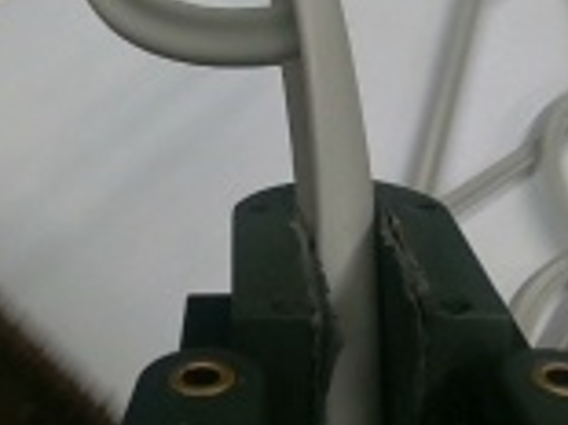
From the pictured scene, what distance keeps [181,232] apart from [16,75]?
13.6 cm

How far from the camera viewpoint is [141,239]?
1.233 ft

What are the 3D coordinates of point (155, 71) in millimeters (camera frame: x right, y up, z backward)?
(-70, 77, -432)

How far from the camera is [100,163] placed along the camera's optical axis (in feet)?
1.308

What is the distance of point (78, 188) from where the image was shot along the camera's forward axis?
38.9cm

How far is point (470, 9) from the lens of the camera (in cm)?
45.7

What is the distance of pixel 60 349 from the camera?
13.56 inches

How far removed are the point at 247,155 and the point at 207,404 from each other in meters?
0.341

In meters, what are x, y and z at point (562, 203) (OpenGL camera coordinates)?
(0.136, 0.005, -0.392)

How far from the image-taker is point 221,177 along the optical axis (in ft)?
1.303

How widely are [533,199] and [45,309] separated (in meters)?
0.240

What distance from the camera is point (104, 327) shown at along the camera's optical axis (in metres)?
0.351

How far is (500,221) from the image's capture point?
0.391 m

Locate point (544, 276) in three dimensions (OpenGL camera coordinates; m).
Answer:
(0.120, -0.030, -0.373)

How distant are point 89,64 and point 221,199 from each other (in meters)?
0.115

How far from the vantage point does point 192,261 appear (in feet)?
1.216
